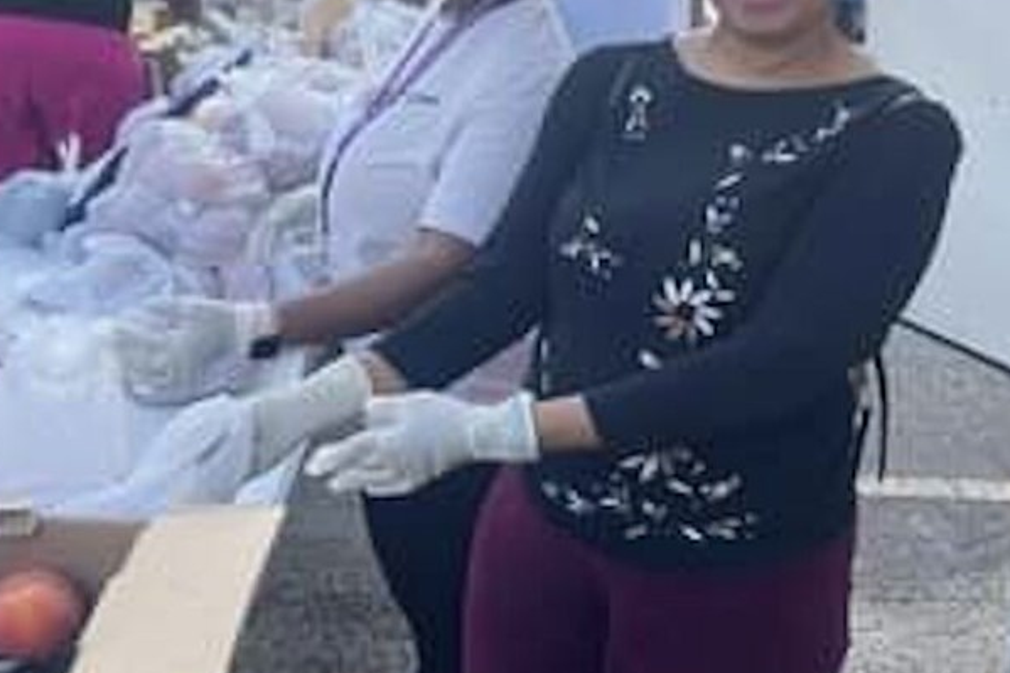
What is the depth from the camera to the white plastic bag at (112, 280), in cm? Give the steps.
Edge pixels: (28, 301), (168, 261)
Real size across the view ≈ 23.2 cm
Size in pixels = √((168 − 28)² + (301 − 261)²) = 146 px
Focal length ≈ 1580 px
Depth = focal length × real size ÷ size in pixels = 1580 × 23.2 ÷ 146 = 251.1 cm
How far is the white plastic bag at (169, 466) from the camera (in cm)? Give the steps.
Edge pixels: (58, 508), (252, 468)
Real size across the view ≈ 21.8 cm
Size in pixels = √((252 − 58)² + (508 − 468)²) = 198 px
Depth = focal length × real size ÷ size in pixels = 1580 × 21.8 ÷ 198 = 174.0 cm
